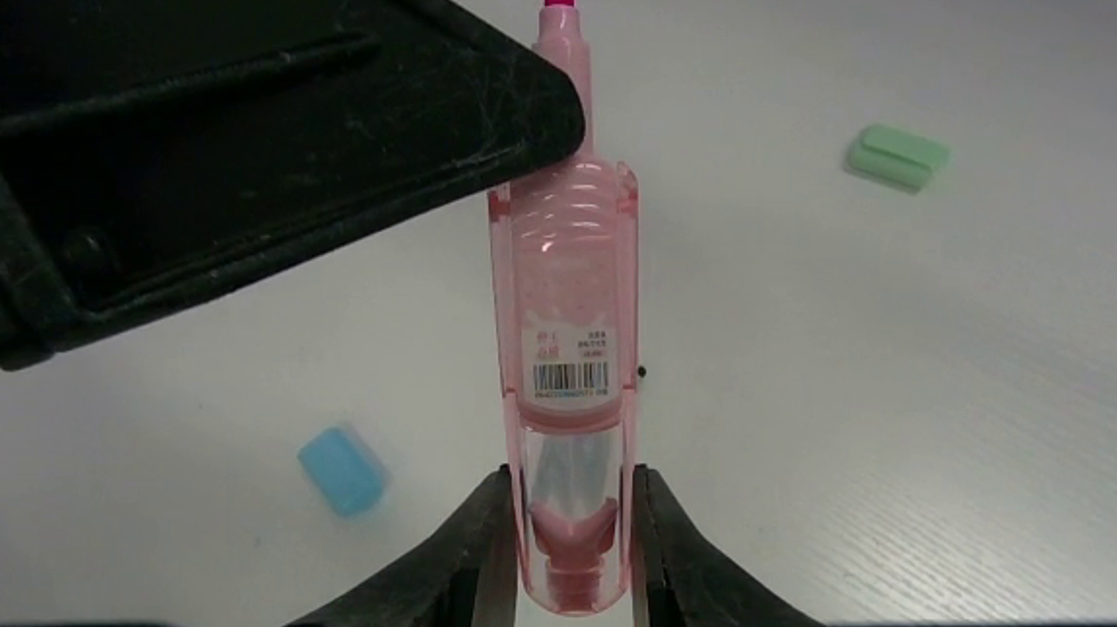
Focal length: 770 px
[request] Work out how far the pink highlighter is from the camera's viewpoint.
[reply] 133 mm
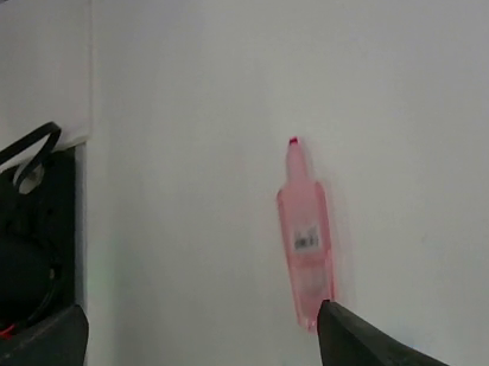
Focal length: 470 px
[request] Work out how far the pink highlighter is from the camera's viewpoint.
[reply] 268 mm
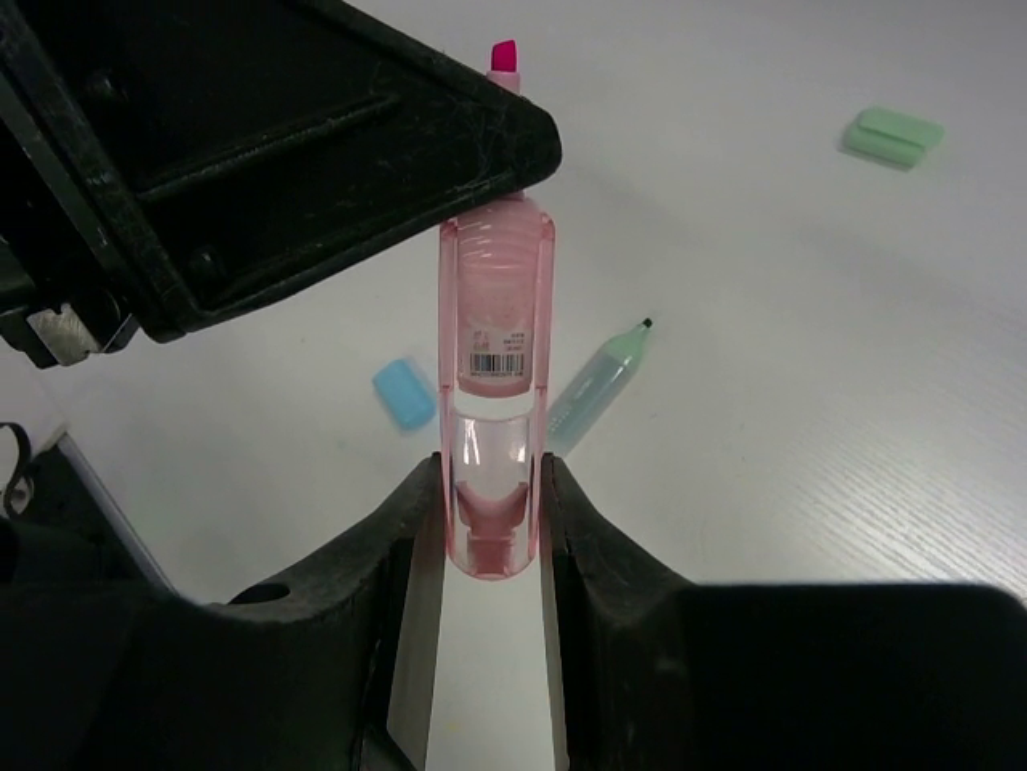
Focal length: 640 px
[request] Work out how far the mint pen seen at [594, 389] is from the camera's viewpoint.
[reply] 342 mm
